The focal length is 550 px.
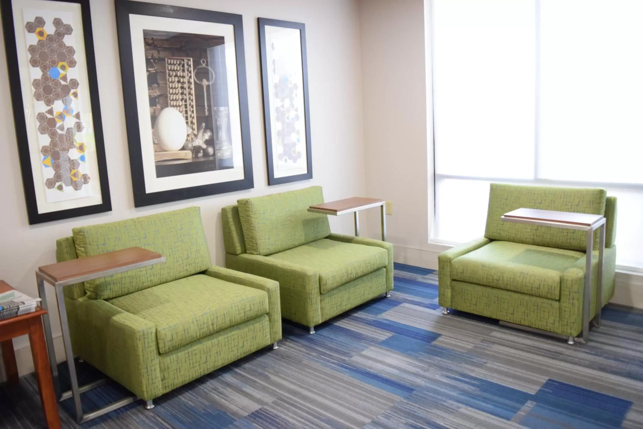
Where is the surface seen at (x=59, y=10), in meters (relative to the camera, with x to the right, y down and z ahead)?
(-1.42, -1.11, 2.99)

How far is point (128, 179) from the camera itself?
3375 millimetres

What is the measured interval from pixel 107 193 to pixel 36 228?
0.43 meters

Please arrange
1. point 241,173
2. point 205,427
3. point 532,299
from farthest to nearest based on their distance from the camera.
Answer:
1. point 241,173
2. point 532,299
3. point 205,427

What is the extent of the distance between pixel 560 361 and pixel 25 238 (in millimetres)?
2952

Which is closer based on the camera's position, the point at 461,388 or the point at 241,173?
the point at 461,388

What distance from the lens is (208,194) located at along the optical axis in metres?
3.76

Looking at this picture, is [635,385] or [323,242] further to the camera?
[323,242]

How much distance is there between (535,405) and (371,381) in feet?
2.57

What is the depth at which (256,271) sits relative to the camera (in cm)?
364

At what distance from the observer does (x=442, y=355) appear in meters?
3.08

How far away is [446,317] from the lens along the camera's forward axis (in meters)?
3.61

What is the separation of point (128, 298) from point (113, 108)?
1.14 m

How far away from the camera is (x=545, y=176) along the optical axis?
3.99 meters

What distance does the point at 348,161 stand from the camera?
4855mm

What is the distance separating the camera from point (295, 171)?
4.34 metres

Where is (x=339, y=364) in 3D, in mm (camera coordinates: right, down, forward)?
(98, 830, 3035)

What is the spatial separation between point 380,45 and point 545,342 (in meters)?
2.78

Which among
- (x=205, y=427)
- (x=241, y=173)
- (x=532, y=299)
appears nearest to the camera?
(x=205, y=427)

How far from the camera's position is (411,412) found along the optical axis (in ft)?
8.30

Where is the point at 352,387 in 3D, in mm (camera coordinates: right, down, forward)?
(156, 877, 2781)

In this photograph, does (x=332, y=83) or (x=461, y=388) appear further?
(x=332, y=83)

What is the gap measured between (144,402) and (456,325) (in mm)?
1900
